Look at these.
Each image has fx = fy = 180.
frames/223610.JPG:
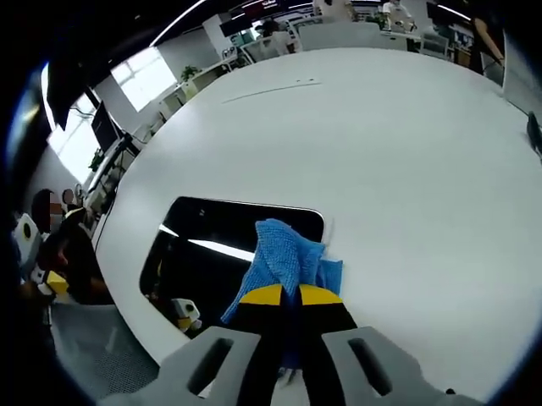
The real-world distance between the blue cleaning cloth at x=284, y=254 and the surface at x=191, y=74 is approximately 475.4 cm.
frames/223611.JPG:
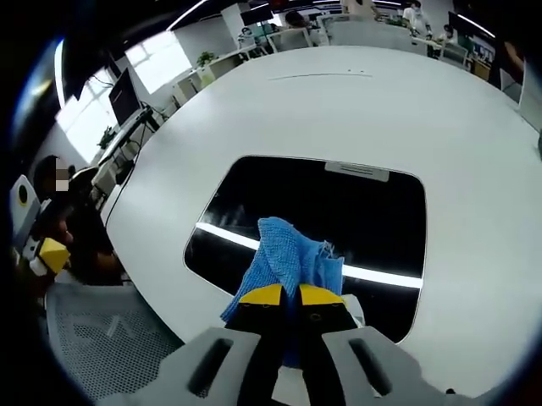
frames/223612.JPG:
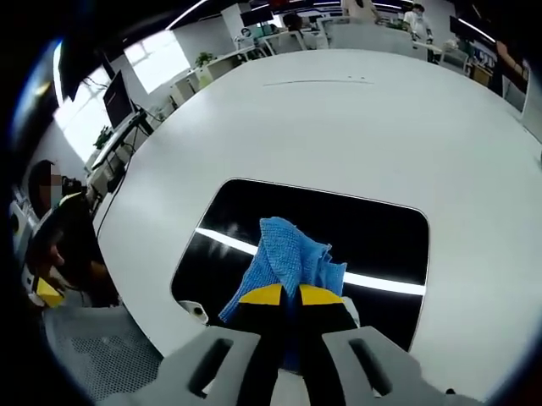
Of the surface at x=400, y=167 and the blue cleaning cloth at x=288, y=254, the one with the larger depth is the surface at x=400, y=167.
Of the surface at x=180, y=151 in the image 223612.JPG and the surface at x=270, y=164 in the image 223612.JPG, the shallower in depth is the surface at x=270, y=164 in the image 223612.JPG.
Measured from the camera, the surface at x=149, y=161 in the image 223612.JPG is 37.5 cm away.
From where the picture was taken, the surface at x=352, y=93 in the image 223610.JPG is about 27.5 cm away.
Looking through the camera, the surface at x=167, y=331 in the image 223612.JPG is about 13.0 cm away.
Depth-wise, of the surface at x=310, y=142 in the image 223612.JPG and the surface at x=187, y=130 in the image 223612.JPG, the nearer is the surface at x=310, y=142 in the image 223612.JPG.
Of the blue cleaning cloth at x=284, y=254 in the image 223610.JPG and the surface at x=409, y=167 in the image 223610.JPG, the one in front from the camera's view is the blue cleaning cloth at x=284, y=254 in the image 223610.JPG.
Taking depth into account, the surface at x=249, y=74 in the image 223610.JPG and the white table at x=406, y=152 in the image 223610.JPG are 76.2 cm apart.
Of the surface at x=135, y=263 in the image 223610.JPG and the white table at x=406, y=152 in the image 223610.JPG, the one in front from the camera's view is the white table at x=406, y=152 in the image 223610.JPG.
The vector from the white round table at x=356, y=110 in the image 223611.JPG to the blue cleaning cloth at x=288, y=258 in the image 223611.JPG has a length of 25.8 cm.
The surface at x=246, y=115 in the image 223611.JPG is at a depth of 32.9 cm.
